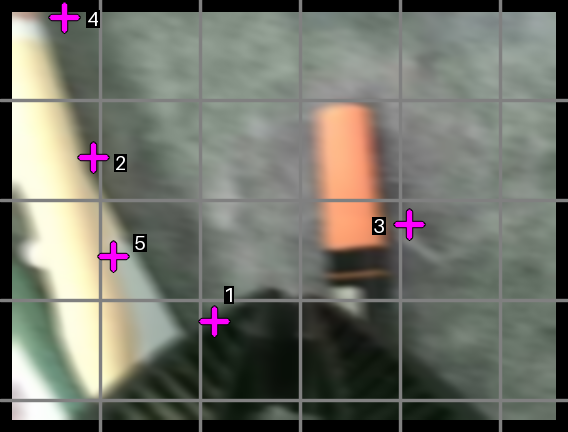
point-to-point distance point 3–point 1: 0.040 metres
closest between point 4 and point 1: point 1
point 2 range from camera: 0.156 metres
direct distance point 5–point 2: 0.022 metres
